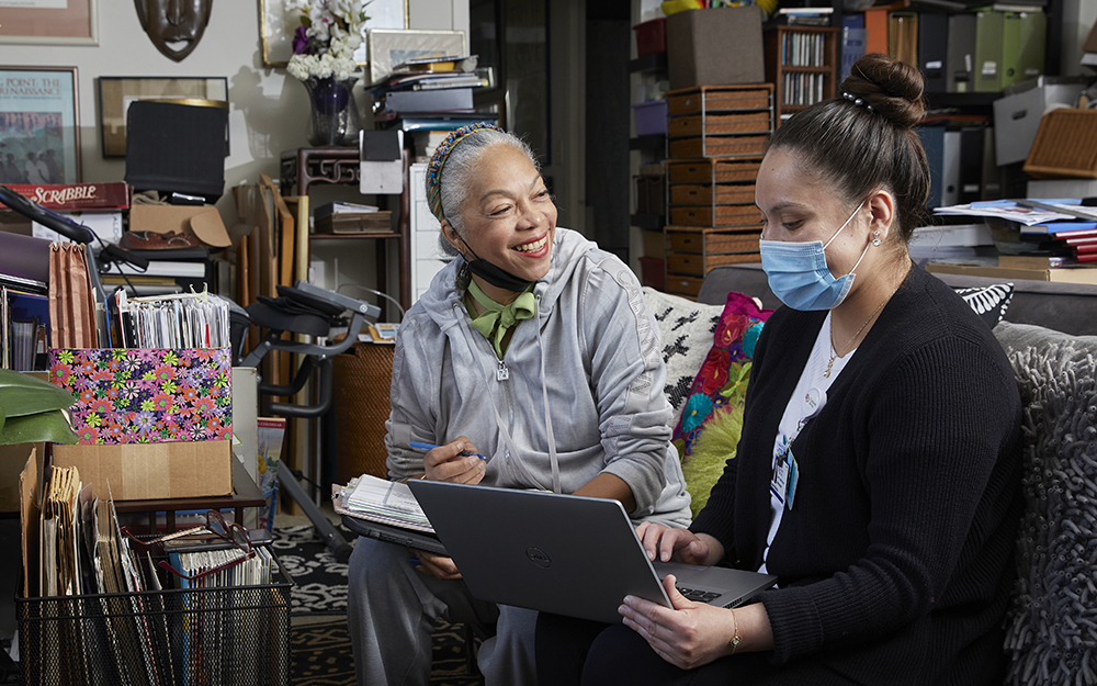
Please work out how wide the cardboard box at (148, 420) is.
0.28 metres
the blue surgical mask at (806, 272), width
0.15 metres
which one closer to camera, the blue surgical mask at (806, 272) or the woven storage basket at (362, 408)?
the blue surgical mask
